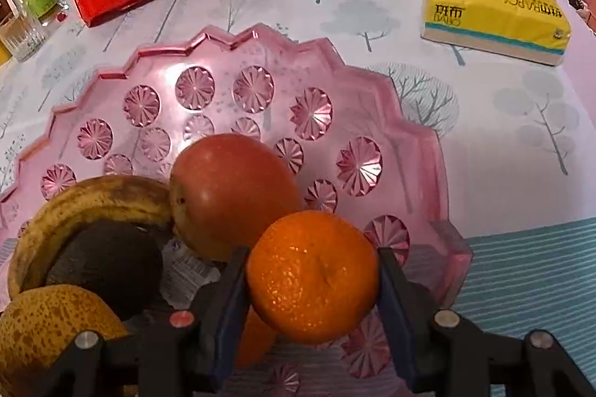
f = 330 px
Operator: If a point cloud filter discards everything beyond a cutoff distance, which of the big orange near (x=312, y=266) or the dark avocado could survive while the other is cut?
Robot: The big orange
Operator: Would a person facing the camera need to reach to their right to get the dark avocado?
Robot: Yes
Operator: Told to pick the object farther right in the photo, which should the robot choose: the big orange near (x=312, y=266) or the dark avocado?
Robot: The big orange
